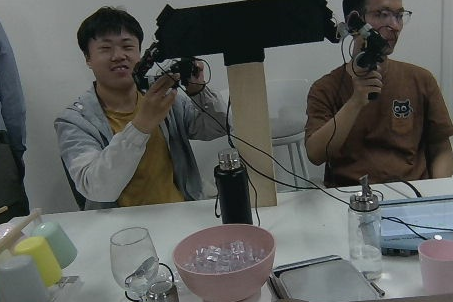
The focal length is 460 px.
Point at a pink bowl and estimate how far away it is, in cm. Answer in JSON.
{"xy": [223, 288], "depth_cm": 79.1}
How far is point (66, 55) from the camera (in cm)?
248.0
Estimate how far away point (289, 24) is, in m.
1.124
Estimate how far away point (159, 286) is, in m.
0.860
